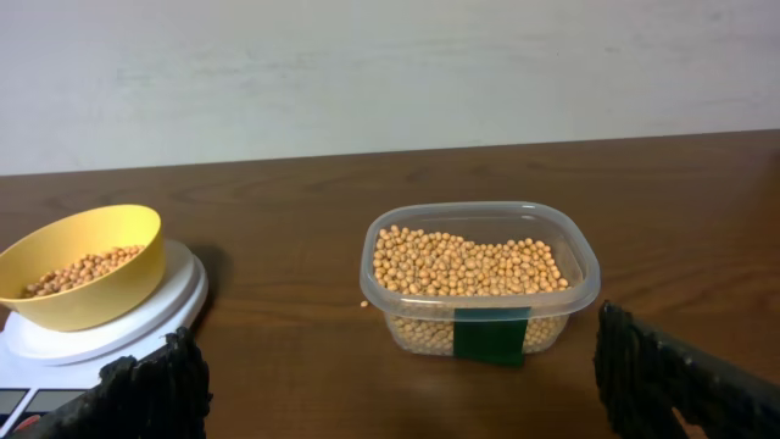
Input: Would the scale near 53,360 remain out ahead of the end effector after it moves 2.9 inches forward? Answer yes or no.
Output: yes
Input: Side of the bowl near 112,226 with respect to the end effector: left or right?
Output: left
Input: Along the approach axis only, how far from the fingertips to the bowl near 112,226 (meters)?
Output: 0.247 meters
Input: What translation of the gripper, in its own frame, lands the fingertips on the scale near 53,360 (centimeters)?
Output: 24.2 centimeters left, 14.1 centimeters down, 14.2 centimeters forward
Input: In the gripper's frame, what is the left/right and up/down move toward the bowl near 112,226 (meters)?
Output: 0.250 meters left, 0.084 meters down
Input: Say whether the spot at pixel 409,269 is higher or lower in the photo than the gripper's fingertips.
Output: higher
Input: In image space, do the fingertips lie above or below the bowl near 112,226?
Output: below
